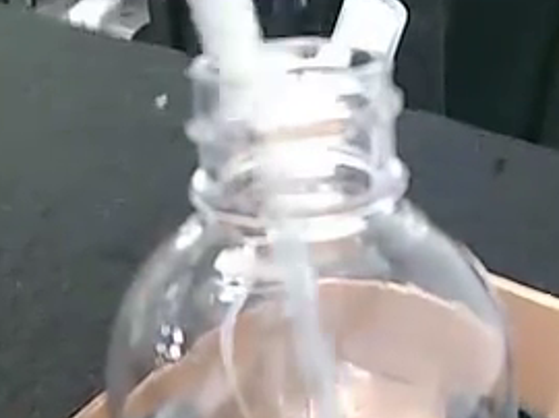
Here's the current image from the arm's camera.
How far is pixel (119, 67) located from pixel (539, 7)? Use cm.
36.7 centimetres

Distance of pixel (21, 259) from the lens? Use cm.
37.9 centimetres

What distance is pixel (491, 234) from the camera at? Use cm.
37.8 centimetres

